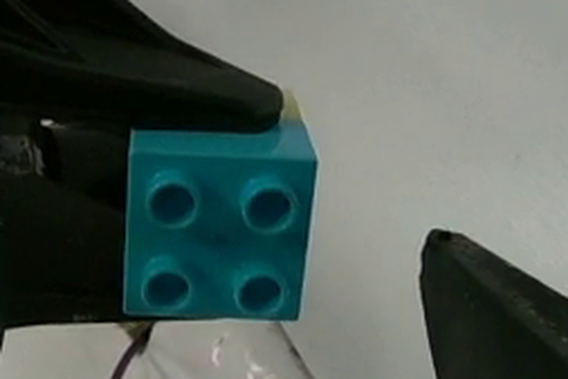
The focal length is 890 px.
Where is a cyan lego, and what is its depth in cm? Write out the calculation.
Location: (216, 202)
Opposite edges: (126, 214), (310, 221)
Size in the image = √((310 - 126)² + (221 - 214)²) = 184 px
Physical size ≈ 3.1 cm
Depth = focal length × physical size / size in the image = 890 × 3.1 / 184 = 15.0 cm
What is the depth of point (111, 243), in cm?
17.7
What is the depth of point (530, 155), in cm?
36.1
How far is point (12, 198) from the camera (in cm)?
19.2
